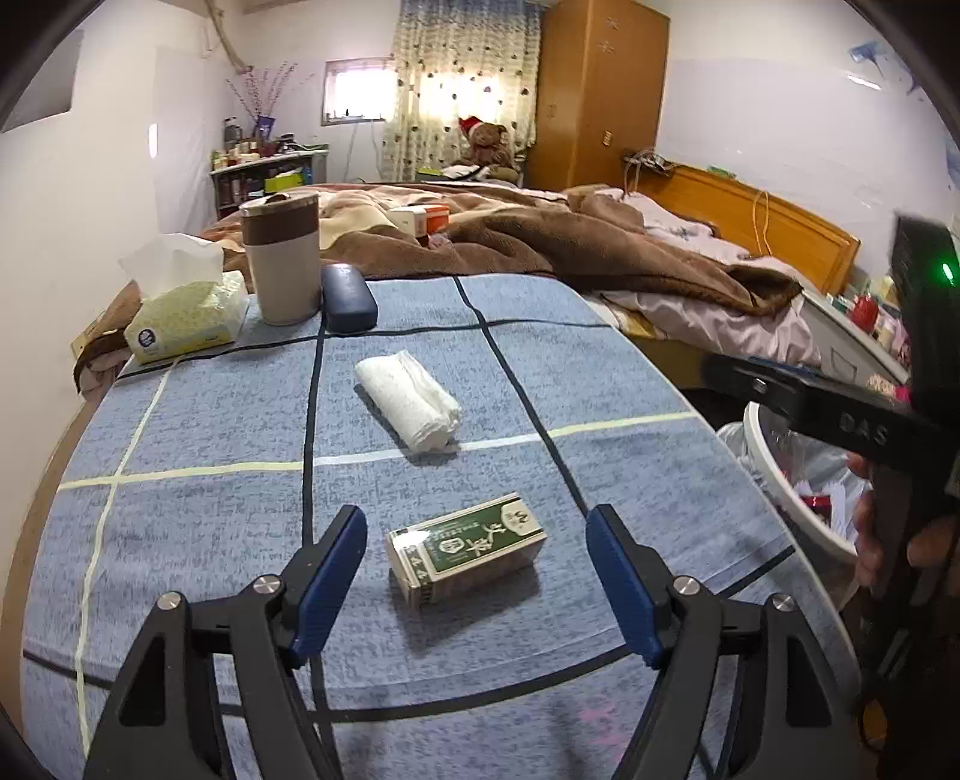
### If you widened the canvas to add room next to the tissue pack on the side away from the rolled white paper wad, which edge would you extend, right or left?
left

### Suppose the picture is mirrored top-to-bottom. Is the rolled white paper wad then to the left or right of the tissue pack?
right

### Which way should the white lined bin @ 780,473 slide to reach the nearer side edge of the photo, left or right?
right

